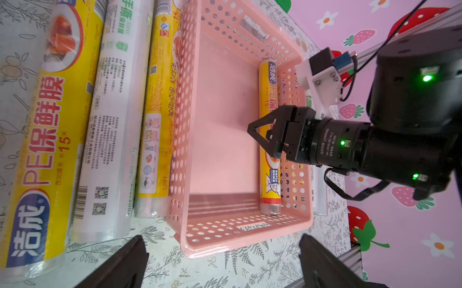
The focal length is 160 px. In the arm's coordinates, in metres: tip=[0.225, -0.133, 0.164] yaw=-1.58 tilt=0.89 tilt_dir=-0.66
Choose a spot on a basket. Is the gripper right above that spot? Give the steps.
Basket: at (225, 238)
Going straight down, the gripper lands at: (178, 217)
Gap right in the image ≈ 0.057 m
Gap up in the image ≈ -0.028 m
Image right, in the arm's axes = (cos(yaw), sin(yaw)) = (cos(-1.58), sin(-1.58)) = (-0.009, -1.000)
Image up, in the arm's axes = (-sin(yaw), cos(yaw)) = (1.000, -0.009)
Move = gap right × image right + gap up × image up = 0.057 × (-0.009, -1.000) + (-0.028) × (1.000, -0.009) = (-0.029, -0.057) m
Goal = tip + move = (0.225, -0.133) + (-0.029, -0.057) = (0.196, -0.190) m
Distance to move = √((-0.029)² + (-0.057)²) = 0.064 m
Lined up (within 0.02 m)? 0.064 ≥ 0.02, so no
